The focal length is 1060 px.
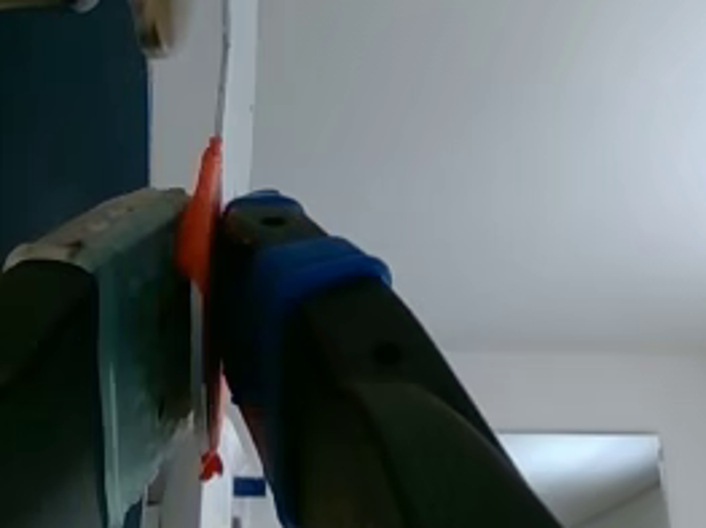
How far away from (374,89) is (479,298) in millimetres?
860

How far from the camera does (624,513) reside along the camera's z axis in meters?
2.729

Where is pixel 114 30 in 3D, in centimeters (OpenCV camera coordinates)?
(-13.9, -13.6, 59.8)

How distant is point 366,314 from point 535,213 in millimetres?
1997

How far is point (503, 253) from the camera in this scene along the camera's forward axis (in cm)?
223.1

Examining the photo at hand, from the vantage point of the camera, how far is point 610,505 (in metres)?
2.784

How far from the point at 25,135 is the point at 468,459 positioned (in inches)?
21.34

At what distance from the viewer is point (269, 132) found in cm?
183.6

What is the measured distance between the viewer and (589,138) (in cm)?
181.5

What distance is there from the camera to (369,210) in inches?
81.78

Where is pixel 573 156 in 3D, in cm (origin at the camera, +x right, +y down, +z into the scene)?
(38.8, -19.2, 187.0)

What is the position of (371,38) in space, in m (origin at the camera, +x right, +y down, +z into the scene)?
(0.028, -0.342, 1.579)

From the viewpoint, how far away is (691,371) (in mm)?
2698

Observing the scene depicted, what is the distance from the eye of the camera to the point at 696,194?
1986 mm

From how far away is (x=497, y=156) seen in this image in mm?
1874
